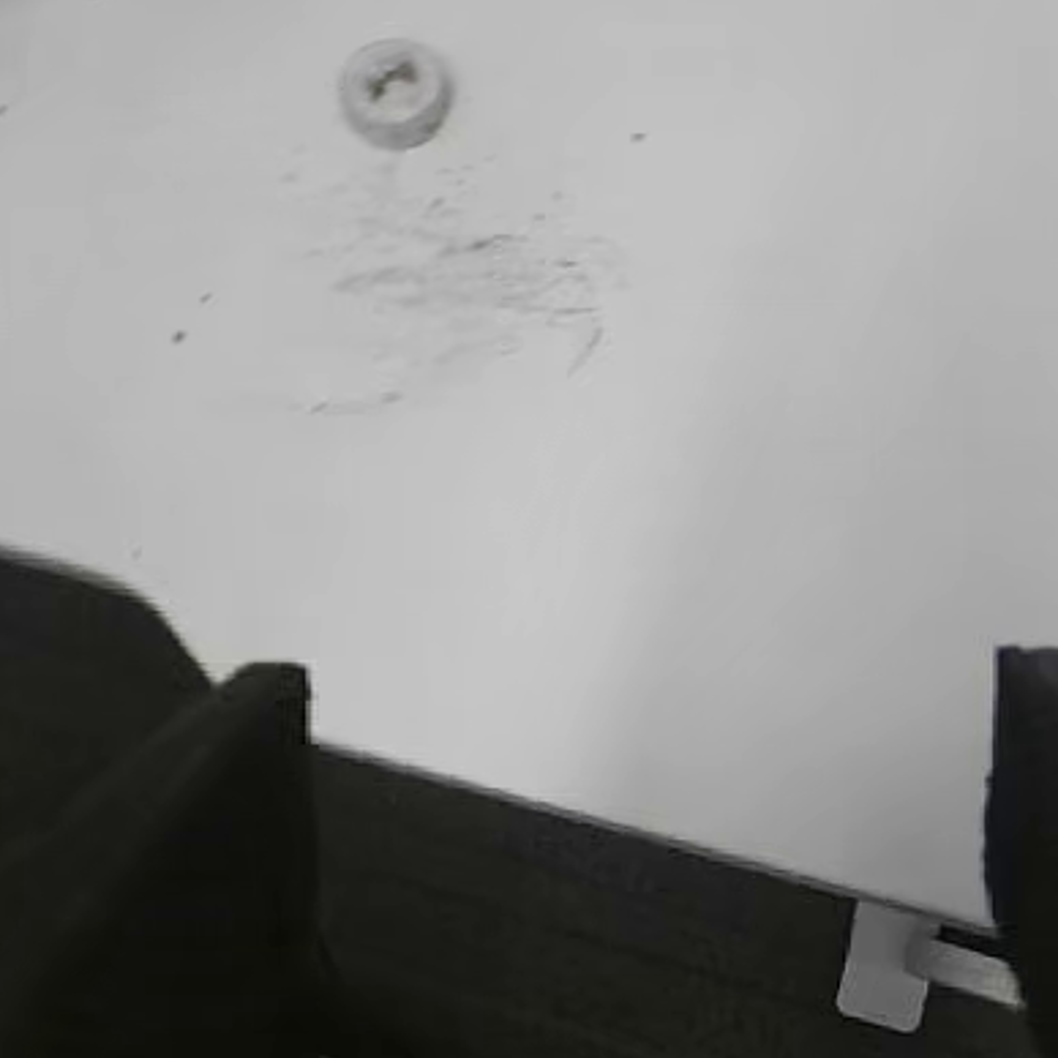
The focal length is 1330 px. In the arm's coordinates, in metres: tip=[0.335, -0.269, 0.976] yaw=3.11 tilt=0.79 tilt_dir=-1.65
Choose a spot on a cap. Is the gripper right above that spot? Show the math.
Cap: at (391, 94)
Going straight down, the gripper lands at: (572, 966)
Offset right in the picture ~ -0.061 m
Offset up in the picture ~ 0.218 m
Picture right, in the arm's axes = (cos(yaw), sin(yaw)) = (cos(3.11), sin(3.11)) = (-1.000, 0.032)
Picture up, in the arm's axes = (-sin(yaw), cos(yaw)) = (-0.032, -1.000)
Move = offset right * picture right + offset up * picture up = -0.061 * (-1.000, 0.032) + 0.218 * (-0.032, -1.000) = (0.054, -0.220) m
Target = tip + move = (0.335, -0.269) + (0.054, -0.220) = (0.389, -0.489) m
Distance to move = sqrt(0.054**2 + (-0.220)**2) = 0.227 m
Lined up (within 0.02 m)? 0.227 >= 0.02, so no
